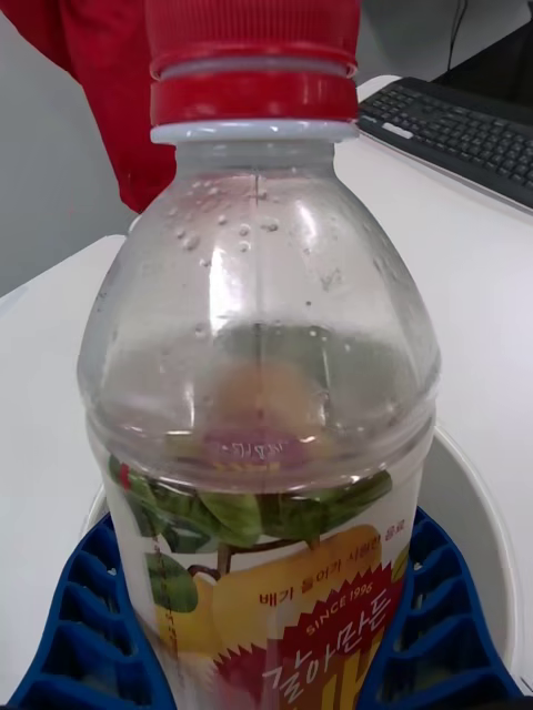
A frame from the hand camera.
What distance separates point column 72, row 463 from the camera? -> around 50 cm
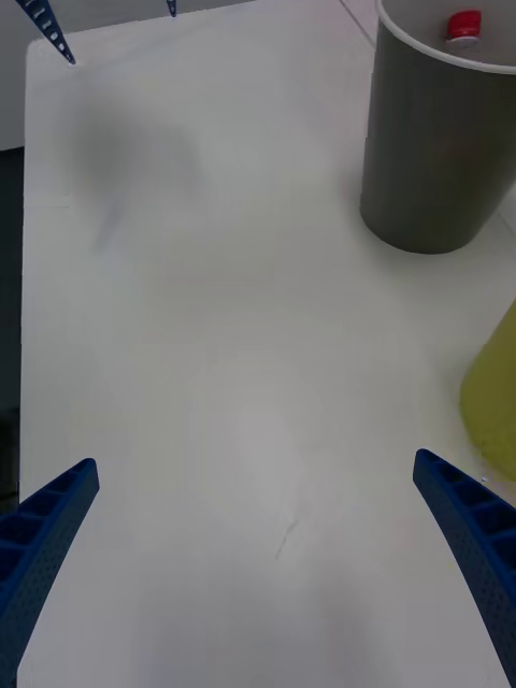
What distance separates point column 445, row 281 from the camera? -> around 49 cm
